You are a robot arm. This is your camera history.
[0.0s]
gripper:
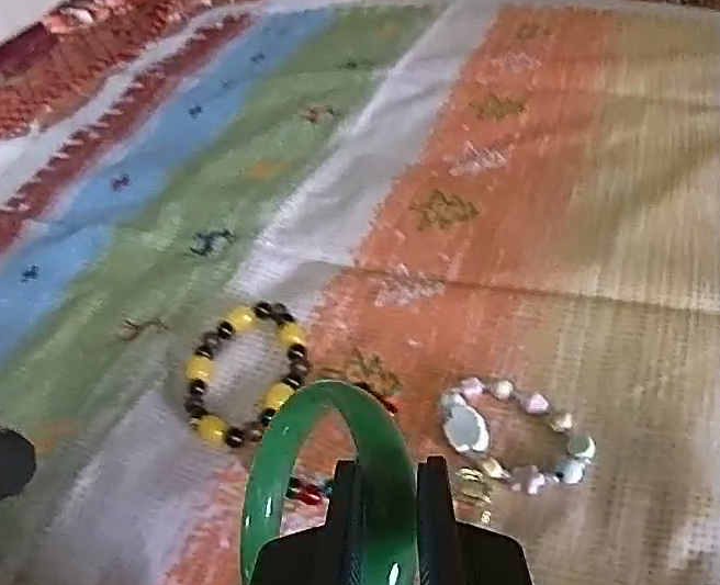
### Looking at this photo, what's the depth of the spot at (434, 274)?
36.8 centimetres

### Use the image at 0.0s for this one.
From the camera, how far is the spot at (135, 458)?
30.5 centimetres

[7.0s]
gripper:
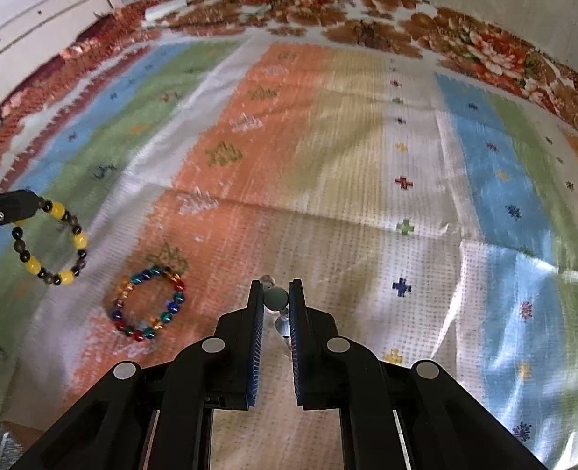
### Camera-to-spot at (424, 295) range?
20.6 centimetres

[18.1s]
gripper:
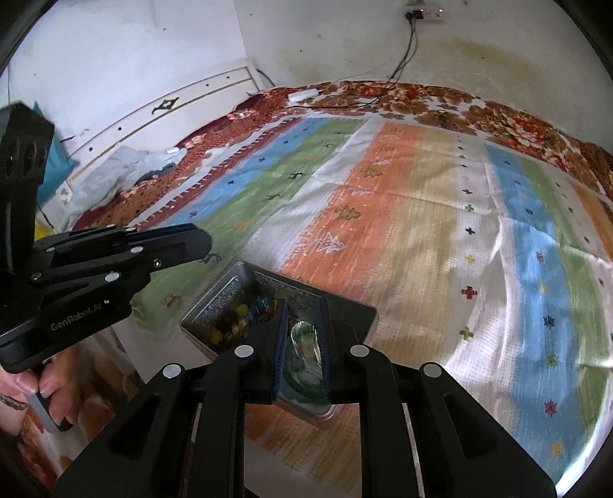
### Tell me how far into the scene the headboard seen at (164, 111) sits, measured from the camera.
74.8 centimetres

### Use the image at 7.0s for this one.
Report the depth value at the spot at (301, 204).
25.6 centimetres

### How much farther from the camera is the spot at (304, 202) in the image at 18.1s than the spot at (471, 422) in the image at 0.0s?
10.7 centimetres

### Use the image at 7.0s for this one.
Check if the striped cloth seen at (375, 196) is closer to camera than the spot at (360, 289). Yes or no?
No

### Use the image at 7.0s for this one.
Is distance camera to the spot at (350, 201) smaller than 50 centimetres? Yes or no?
Yes

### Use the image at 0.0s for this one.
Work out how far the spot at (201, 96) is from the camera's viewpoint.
61.5 centimetres

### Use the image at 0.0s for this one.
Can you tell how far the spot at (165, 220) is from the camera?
46.1 centimetres

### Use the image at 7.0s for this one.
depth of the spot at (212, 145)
30.5 centimetres

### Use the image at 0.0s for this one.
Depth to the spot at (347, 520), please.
9.9 centimetres

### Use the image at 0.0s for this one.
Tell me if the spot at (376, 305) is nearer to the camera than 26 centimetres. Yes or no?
No

